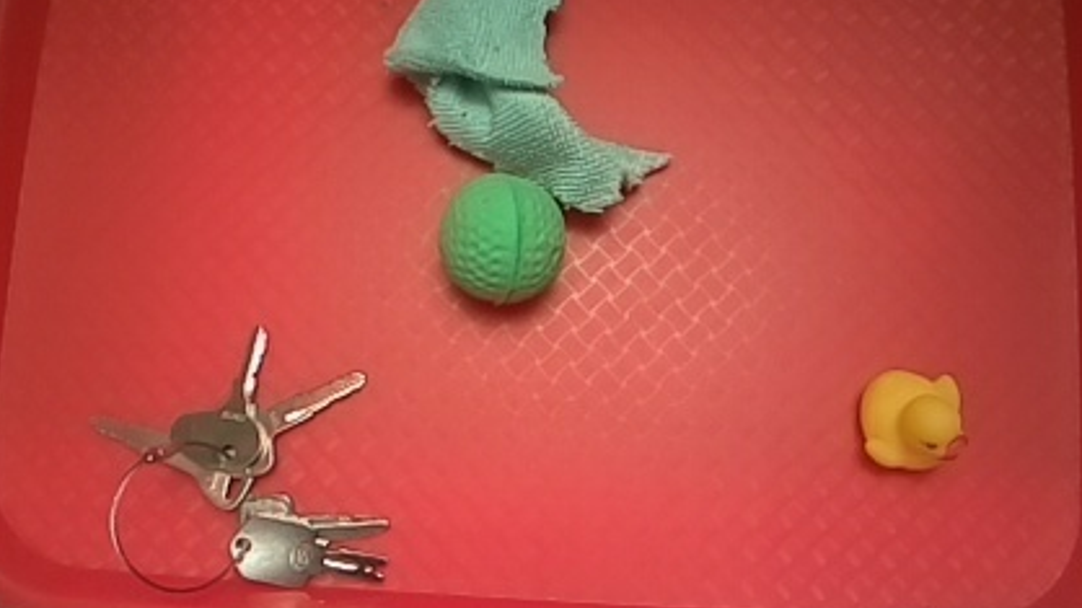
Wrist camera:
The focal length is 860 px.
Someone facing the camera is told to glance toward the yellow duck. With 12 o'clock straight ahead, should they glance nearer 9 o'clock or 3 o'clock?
9 o'clock

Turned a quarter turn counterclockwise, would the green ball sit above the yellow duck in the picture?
no

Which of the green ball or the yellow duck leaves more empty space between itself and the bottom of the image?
the green ball

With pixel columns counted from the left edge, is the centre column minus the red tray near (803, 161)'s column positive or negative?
negative

